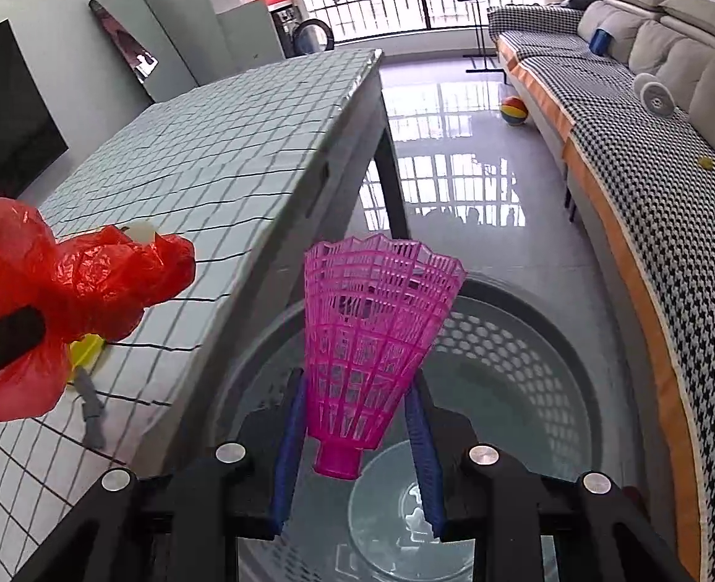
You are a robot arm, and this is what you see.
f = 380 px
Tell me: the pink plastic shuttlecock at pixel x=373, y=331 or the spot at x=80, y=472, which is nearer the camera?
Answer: The pink plastic shuttlecock at pixel x=373, y=331 is closer.
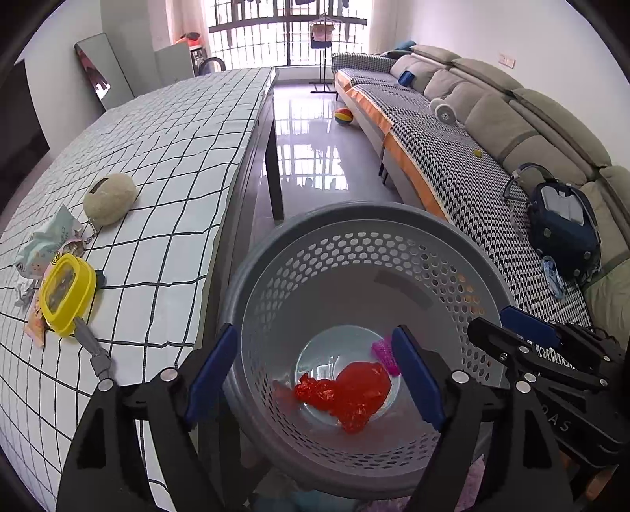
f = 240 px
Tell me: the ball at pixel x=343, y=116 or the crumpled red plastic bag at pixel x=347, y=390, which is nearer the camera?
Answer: The crumpled red plastic bag is closer.
